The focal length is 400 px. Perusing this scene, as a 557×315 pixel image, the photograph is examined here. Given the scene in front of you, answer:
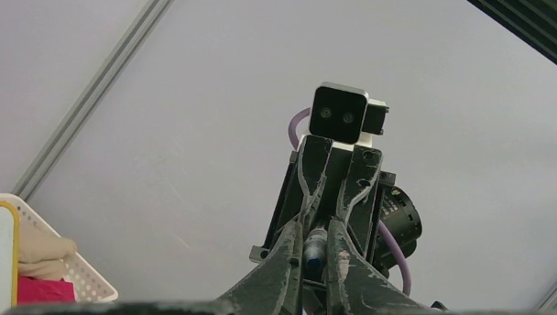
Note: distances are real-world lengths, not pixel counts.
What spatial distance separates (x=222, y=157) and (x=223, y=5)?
326 mm

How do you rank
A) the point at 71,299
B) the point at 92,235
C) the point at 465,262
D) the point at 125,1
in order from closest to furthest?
1. the point at 71,299
2. the point at 465,262
3. the point at 125,1
4. the point at 92,235

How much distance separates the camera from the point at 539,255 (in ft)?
2.36

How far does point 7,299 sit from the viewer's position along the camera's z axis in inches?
18.44

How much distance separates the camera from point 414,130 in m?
0.78

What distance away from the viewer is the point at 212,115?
876 millimetres

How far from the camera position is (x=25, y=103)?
81.6 centimetres

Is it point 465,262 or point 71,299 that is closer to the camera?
point 71,299

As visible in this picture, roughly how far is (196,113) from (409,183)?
476mm

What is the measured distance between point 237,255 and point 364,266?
785 mm

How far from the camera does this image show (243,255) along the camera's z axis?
2.781 ft

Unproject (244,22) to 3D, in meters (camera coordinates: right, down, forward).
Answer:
(-0.070, -0.287, 0.871)

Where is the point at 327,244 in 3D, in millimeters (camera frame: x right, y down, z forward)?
(15, 26, 117)

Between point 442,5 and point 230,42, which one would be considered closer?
point 442,5

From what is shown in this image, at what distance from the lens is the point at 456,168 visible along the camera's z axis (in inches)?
30.02

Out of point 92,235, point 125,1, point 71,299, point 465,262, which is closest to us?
point 71,299

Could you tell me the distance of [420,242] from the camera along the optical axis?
30.34 inches

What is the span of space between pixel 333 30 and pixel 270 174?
327 mm

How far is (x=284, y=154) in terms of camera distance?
0.84m

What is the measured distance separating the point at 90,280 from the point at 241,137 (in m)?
0.39

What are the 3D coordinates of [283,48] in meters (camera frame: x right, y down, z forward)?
(0.013, -0.228, 0.850)

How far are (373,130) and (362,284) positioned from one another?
0.24 meters

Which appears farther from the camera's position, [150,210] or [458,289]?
[150,210]
